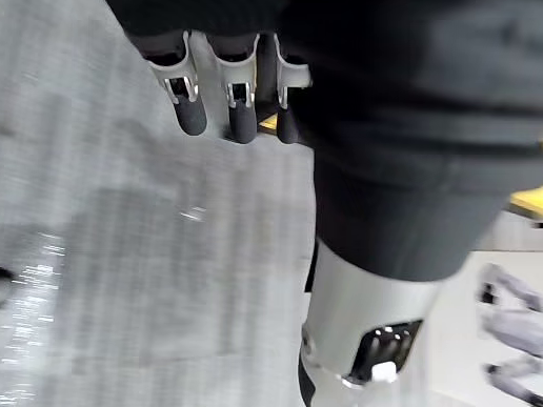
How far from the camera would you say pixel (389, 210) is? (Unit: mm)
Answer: 59 mm
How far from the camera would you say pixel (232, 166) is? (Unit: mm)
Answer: 711 mm
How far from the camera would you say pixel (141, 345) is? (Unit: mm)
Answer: 600 mm
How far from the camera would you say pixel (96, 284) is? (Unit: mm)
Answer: 574 mm
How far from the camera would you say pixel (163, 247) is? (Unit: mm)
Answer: 628 mm
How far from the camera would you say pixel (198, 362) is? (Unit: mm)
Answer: 645 mm
